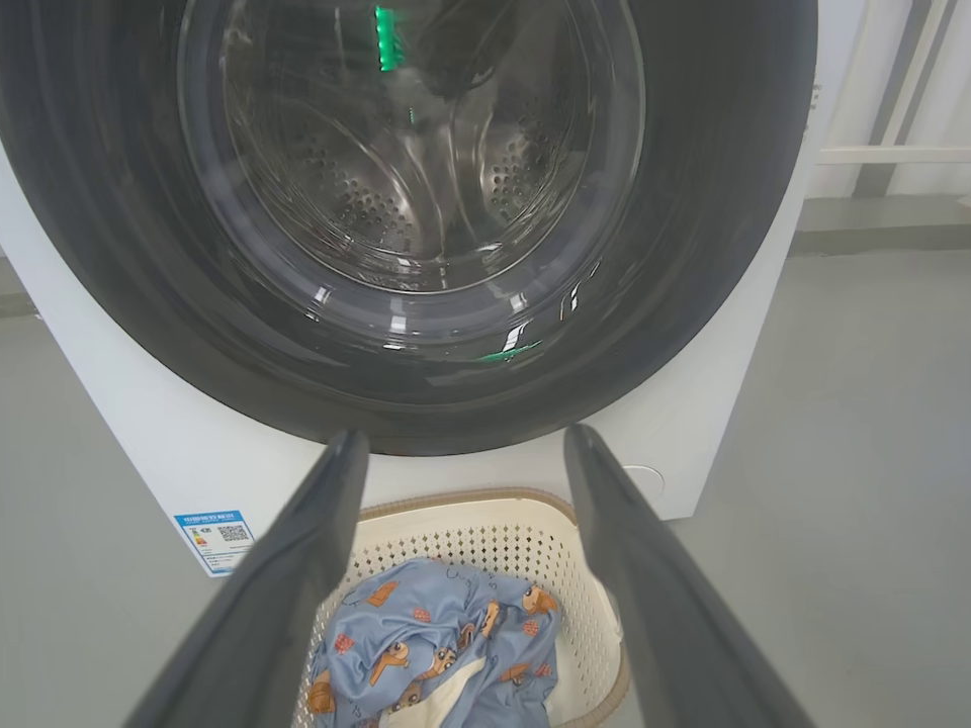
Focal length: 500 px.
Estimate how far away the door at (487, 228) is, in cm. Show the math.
Real span ≈ 46.9 cm
Edge pixels: (43, 228), (765, 228)
Apparent span = 765 - 43 = 722 px
Distance = focal length × real span / apparent span = 500 × 46.9 / 722 = 32.5 cm
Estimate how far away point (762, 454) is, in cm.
70.8
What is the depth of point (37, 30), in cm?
25.4
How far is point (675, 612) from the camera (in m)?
0.074
